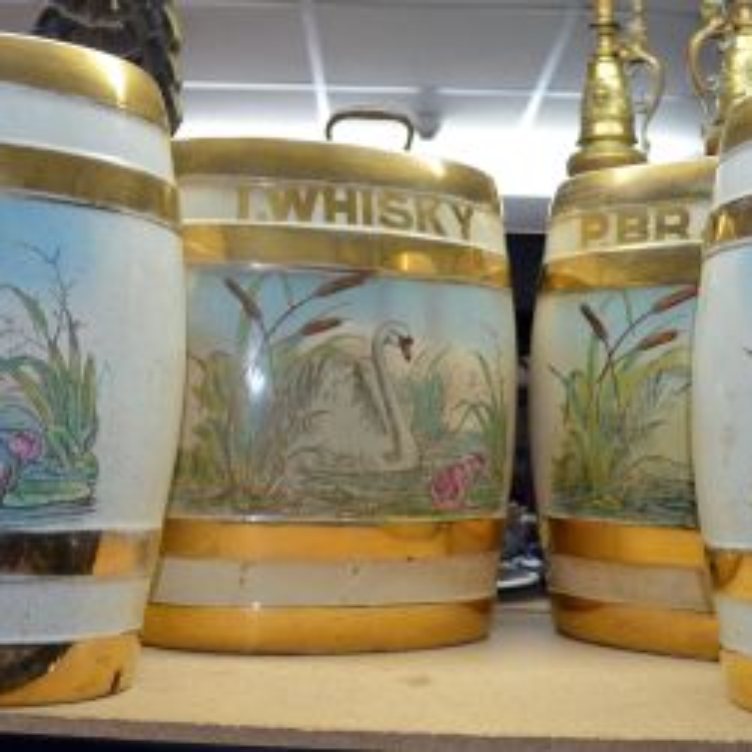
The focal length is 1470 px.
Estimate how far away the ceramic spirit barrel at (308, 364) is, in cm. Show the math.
Edges: (328, 140), (328, 652)
Actual span ≈ 21.9 cm
Span in pixels = 652 - 140 = 512 px
Depth = focal length · actual span / span in pixels = 1470 · 21.9 / 512 = 62.9 cm
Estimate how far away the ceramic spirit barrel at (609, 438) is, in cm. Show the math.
Edges: (618, 167), (621, 649)
Actual span ≈ 22.4 cm
Span in pixels = √((621 - 618)² + (649 - 167)²) = 482 px
Depth = focal length · actual span / span in pixels = 1470 · 22.4 / 482 = 68.3 cm
